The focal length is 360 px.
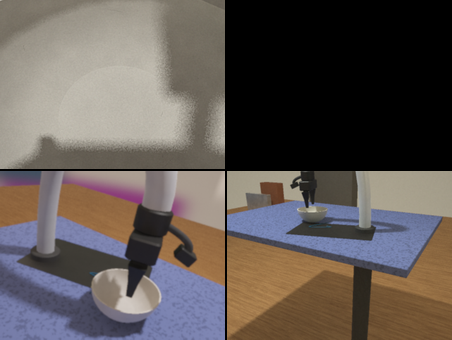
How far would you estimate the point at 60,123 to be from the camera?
18.3 cm

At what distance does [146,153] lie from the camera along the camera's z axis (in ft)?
0.613

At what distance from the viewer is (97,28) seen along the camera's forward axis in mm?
154

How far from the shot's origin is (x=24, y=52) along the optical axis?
0.507ft

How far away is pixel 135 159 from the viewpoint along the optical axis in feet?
0.618

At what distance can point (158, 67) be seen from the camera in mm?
168

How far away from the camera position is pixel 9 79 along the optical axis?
162mm

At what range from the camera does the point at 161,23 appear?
0.145 meters

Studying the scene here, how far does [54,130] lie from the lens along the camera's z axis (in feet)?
0.604
